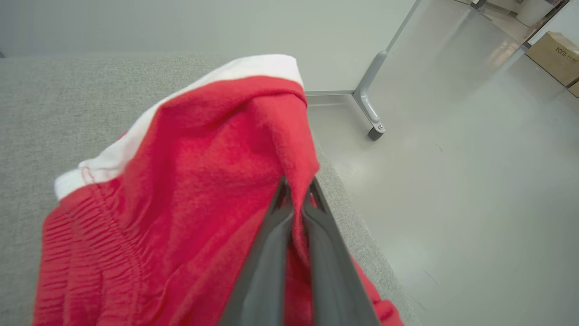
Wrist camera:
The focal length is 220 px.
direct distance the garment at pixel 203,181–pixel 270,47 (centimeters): 49.0
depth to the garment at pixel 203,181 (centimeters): 11.9
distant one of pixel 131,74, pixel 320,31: pixel 320,31
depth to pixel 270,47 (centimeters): 52.2
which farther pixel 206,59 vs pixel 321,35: pixel 321,35
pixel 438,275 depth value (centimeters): 51.4
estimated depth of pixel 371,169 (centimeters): 65.0
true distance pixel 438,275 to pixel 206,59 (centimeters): 64.4
